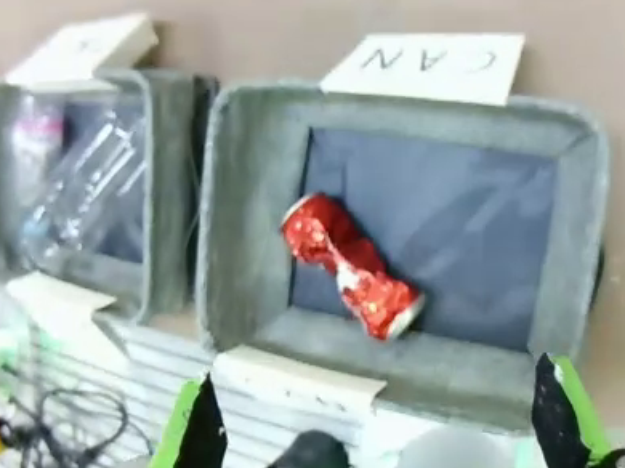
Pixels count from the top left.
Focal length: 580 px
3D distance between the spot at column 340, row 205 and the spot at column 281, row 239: 61 millimetres.
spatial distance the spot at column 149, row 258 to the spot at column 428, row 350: 244 millimetres.
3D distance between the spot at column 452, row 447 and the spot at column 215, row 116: 414 millimetres.
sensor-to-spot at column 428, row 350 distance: 471 millimetres.
